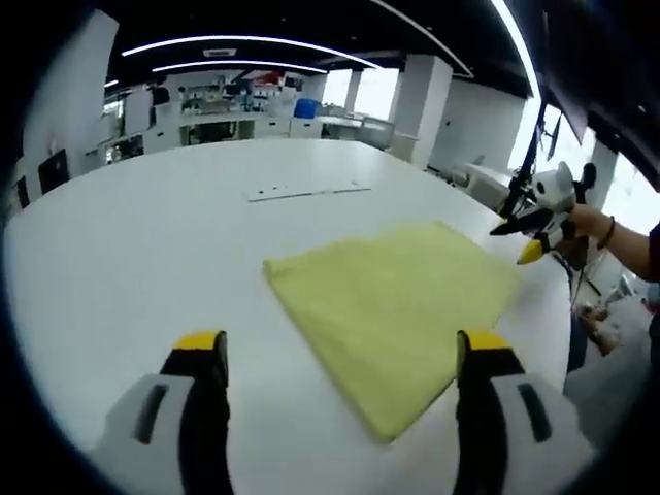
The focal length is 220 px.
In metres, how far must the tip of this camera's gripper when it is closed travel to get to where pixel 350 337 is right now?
0.073

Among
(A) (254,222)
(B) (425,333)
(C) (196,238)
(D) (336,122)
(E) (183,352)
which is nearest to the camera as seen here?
(E) (183,352)

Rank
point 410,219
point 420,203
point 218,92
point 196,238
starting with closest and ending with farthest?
1. point 196,238
2. point 410,219
3. point 420,203
4. point 218,92

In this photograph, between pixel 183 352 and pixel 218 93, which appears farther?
pixel 218 93

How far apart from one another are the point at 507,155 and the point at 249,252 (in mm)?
5094

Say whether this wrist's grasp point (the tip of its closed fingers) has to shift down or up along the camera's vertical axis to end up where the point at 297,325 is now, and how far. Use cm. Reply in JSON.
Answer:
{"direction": "down", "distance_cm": 2.6}

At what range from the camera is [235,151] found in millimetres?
649

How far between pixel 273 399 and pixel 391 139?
2.884 m

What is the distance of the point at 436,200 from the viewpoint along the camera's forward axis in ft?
1.861

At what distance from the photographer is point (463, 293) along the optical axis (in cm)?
26.5

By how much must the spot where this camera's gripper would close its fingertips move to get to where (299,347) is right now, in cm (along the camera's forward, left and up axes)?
(5.1, 3.3, -4.0)

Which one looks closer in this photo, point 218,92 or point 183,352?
point 183,352

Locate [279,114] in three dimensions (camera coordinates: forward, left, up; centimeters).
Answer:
(204.4, 65.8, 141.8)

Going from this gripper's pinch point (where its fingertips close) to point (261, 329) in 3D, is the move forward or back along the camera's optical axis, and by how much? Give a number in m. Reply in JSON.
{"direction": "forward", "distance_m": 0.056}

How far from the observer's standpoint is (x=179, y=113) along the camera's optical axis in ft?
4.706

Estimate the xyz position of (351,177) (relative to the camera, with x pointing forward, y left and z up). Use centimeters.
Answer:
(57.0, -3.1, 17.7)

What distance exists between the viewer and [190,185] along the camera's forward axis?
0.393m

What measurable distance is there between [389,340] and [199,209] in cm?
35.3

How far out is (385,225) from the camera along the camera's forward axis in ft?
1.255

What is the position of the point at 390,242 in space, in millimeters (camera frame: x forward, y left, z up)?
(335, -79, 2)

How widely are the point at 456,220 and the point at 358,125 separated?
2.705 m

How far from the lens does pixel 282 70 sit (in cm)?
511.7

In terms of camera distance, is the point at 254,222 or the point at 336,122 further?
the point at 336,122

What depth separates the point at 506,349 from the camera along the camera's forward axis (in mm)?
71

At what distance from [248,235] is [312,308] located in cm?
15.1

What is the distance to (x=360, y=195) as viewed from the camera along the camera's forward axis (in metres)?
0.476

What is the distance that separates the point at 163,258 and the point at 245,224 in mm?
137
